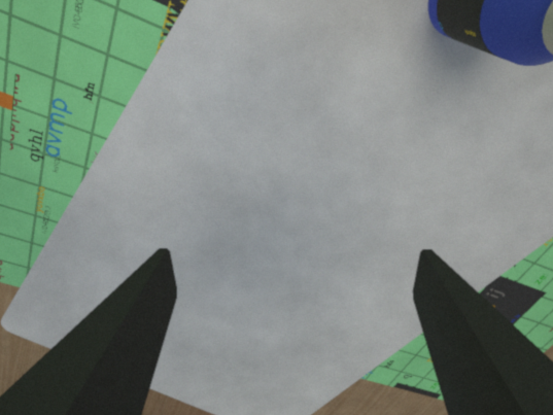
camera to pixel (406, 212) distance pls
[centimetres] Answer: 31.7
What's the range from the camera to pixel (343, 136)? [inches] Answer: 11.1
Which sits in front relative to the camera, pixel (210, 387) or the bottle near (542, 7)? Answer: bottle near (542, 7)
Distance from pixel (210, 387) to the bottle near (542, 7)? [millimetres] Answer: 438
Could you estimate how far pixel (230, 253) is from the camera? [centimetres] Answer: 33.9
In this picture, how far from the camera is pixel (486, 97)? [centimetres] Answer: 26.6
